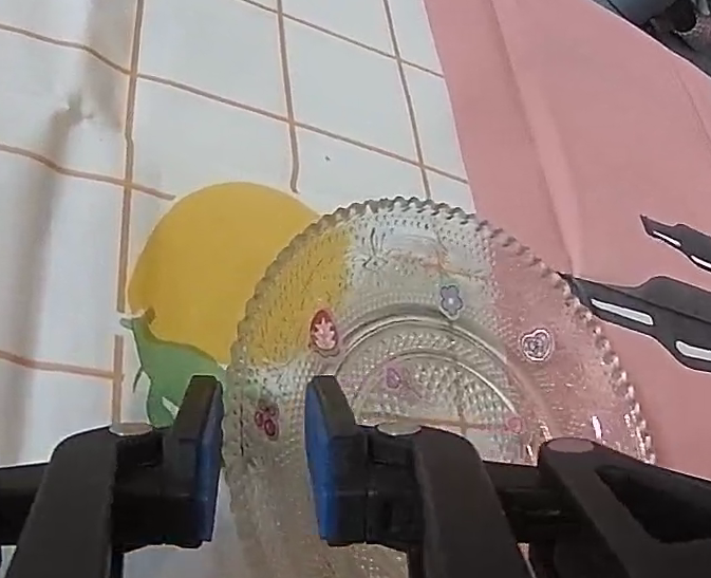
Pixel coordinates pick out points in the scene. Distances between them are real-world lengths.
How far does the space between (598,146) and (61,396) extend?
10.48 inches

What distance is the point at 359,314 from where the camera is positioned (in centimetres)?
19.4

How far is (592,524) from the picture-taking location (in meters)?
0.080

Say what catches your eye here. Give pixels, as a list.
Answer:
- clear glass plate (438, 351)

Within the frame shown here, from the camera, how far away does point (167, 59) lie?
8.16 inches

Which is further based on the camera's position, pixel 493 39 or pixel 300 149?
pixel 493 39

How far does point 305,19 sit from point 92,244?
124mm

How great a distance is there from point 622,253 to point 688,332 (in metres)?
0.048

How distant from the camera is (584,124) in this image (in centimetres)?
34.0

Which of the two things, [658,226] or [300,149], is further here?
[658,226]

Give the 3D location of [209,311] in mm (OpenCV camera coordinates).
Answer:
(-34, 5, 180)

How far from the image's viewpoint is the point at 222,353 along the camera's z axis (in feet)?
0.582

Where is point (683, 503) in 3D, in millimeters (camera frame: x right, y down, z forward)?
(39, 26, 86)

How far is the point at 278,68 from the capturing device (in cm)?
23.3

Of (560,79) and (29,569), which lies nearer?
(29,569)

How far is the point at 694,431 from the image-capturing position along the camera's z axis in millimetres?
287

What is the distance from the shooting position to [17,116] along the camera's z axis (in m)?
0.170

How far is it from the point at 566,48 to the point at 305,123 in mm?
198
